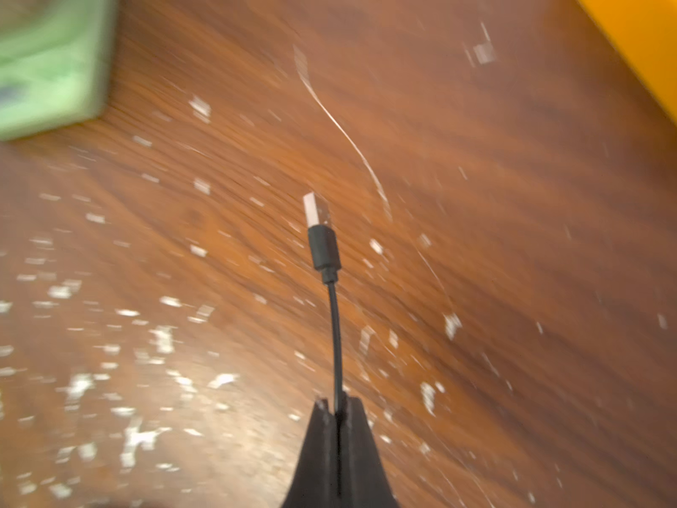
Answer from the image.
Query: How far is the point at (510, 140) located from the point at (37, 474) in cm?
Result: 35.8 cm
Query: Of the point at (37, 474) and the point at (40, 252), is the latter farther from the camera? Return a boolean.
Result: True
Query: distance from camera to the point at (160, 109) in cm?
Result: 22.6 cm
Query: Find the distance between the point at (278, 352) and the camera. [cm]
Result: 16.8 cm
